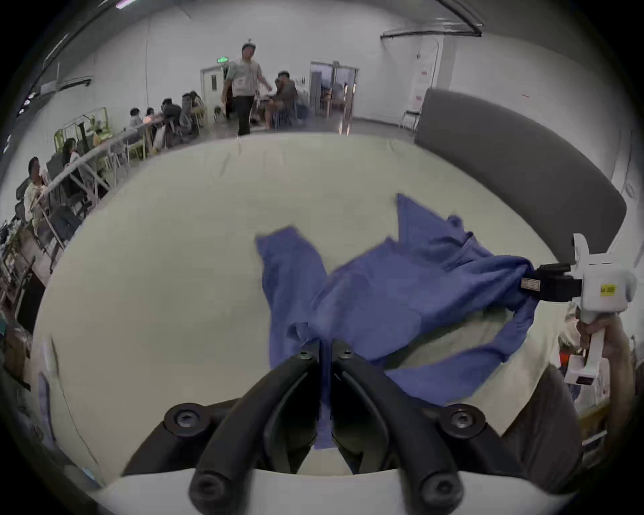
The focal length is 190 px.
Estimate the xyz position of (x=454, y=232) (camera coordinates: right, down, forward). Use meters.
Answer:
(0.307, -0.061, 0.373)

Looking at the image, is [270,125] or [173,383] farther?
[270,125]

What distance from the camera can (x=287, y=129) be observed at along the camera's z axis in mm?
3543

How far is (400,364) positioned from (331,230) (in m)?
0.263

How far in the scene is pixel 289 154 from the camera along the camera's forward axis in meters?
0.674

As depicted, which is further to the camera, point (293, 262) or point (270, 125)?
point (270, 125)

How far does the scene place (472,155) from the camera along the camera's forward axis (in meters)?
0.795

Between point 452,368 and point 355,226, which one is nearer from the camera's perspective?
point 452,368

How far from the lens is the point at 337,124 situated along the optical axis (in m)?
4.684

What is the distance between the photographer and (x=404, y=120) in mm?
5947

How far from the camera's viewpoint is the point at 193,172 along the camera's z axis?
0.551 m

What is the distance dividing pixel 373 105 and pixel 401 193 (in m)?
7.771

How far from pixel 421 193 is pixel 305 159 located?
42.4cm

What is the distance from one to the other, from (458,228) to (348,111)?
293.48 inches

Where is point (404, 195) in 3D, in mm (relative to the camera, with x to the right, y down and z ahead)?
(235, -181, 498)

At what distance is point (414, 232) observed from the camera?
14.76 inches

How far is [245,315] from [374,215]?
1.099 feet

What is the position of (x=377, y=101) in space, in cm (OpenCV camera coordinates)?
(207.9, -593.9, 547.0)

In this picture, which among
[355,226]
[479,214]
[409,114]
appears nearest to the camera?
[355,226]

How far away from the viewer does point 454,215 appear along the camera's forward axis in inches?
18.29

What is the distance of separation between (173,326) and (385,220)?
439mm

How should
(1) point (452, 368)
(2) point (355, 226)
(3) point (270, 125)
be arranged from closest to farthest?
(1) point (452, 368), (2) point (355, 226), (3) point (270, 125)

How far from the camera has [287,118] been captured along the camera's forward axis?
3689 millimetres
